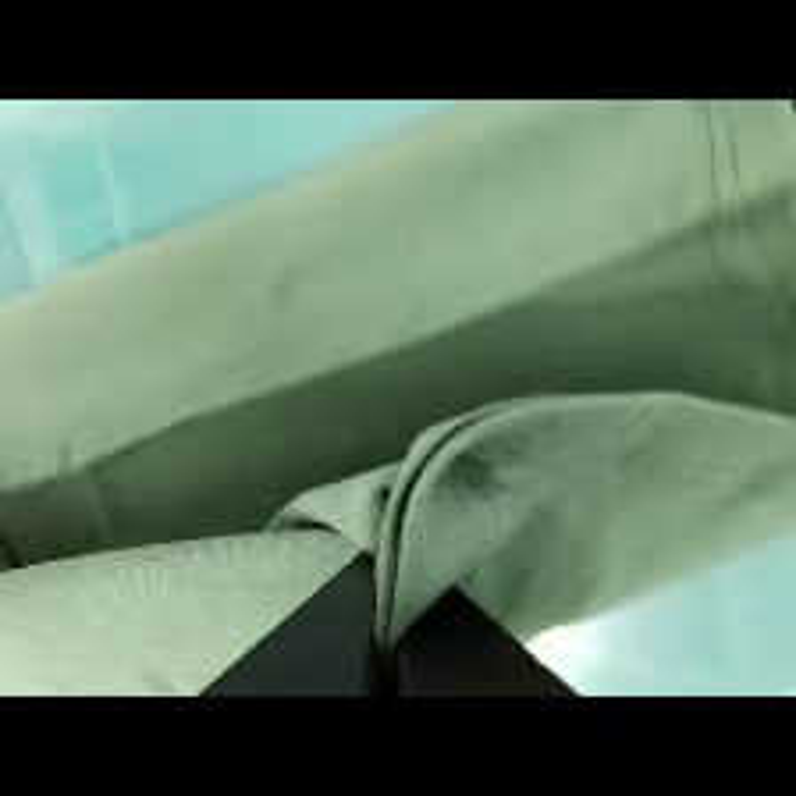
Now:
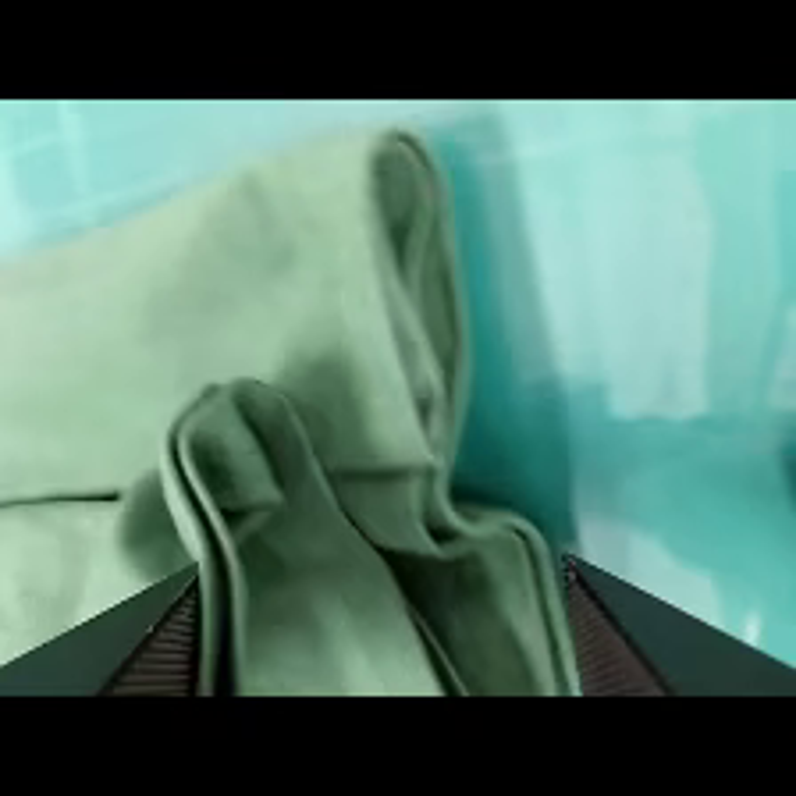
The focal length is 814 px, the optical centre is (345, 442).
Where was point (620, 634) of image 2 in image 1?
on the gripper
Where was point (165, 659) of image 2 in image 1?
on the gripper
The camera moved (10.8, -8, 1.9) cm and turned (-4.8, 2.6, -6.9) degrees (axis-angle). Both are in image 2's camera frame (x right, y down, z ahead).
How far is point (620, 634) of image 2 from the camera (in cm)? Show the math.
Match in image 1: it moves with the camera, so can't triangulate
Depth by eye ≈ 13.5 cm
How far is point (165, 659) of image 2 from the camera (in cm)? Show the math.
Match in image 1: it moves with the camera, so can't triangulate
Depth by eye ≈ 13.3 cm
